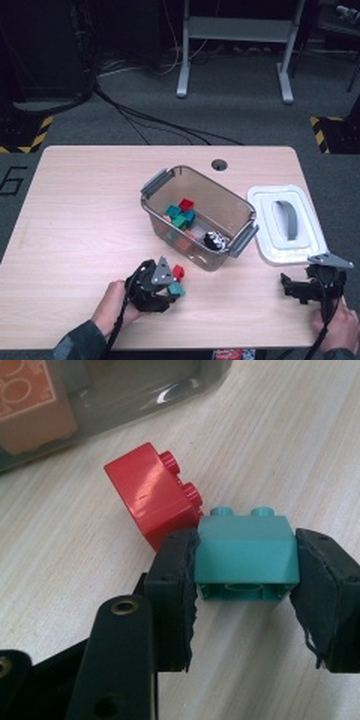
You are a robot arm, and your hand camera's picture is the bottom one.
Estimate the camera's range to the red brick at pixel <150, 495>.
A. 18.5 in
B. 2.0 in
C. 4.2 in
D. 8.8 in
C
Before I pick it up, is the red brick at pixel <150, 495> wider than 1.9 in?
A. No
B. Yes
A
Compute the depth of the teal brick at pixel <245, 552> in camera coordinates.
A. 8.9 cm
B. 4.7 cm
A
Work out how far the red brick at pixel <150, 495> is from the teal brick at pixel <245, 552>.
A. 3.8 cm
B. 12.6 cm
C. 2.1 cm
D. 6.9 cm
A
